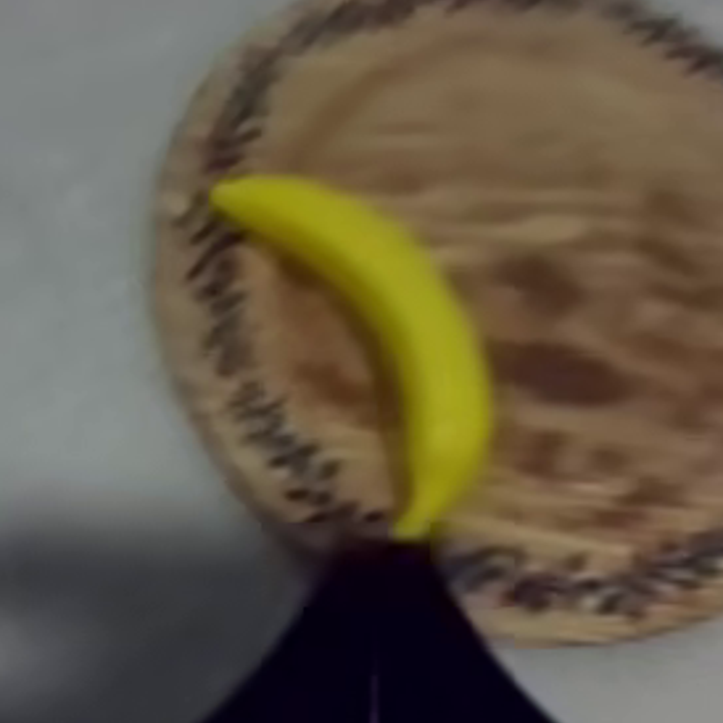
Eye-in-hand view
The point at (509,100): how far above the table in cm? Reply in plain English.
It's 0.0 cm up.
